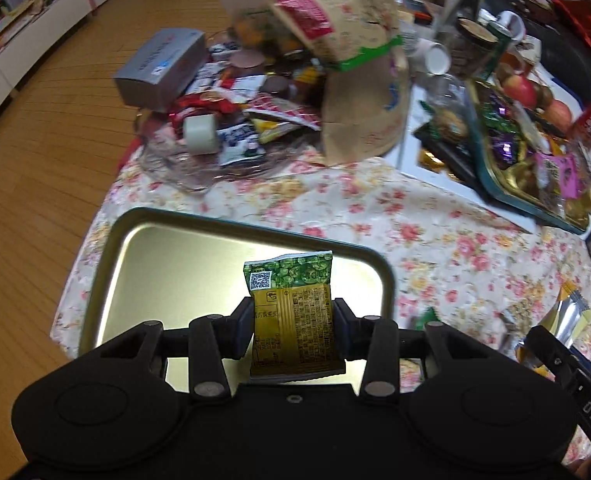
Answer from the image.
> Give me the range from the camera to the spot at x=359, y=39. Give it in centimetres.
23.6 centimetres
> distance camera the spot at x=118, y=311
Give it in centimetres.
26.9 centimetres
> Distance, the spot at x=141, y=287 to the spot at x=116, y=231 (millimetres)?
70 millimetres
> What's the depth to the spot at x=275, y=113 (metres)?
0.303 metres
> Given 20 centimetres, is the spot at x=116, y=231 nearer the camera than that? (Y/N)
N
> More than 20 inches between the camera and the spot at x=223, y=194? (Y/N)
N
